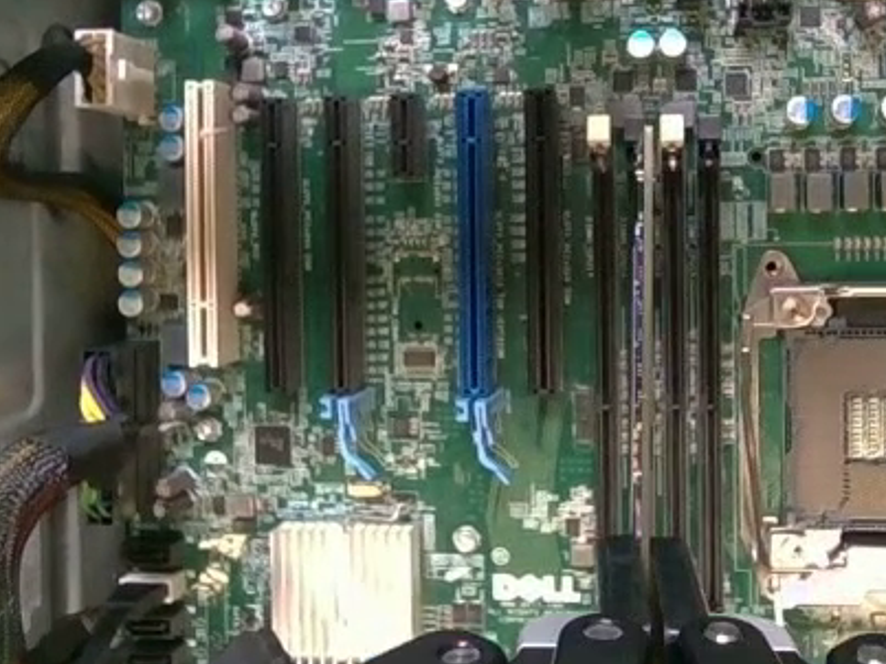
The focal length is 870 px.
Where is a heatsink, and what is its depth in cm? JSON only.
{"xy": [344, 577], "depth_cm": 26.0}
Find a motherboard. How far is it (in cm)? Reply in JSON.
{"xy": [524, 258], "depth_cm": 26.4}
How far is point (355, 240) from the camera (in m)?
0.263
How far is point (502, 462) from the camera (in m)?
0.265
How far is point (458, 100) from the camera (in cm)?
25.8
